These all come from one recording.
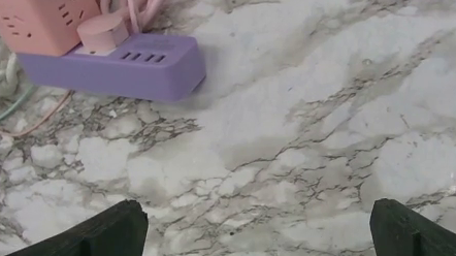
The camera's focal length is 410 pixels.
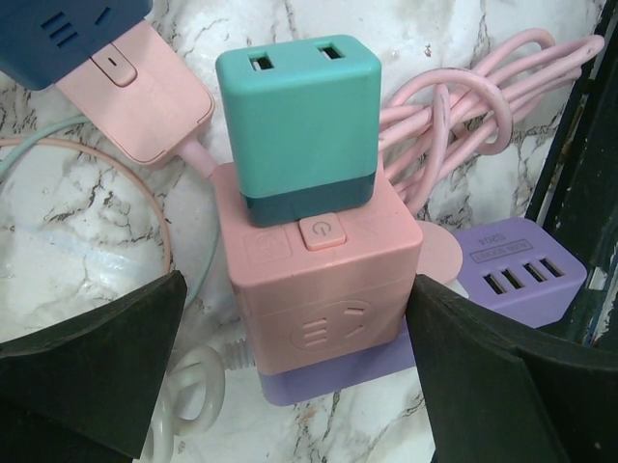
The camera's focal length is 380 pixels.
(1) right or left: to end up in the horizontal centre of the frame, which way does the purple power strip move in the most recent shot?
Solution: left
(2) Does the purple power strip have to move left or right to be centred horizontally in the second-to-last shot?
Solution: right
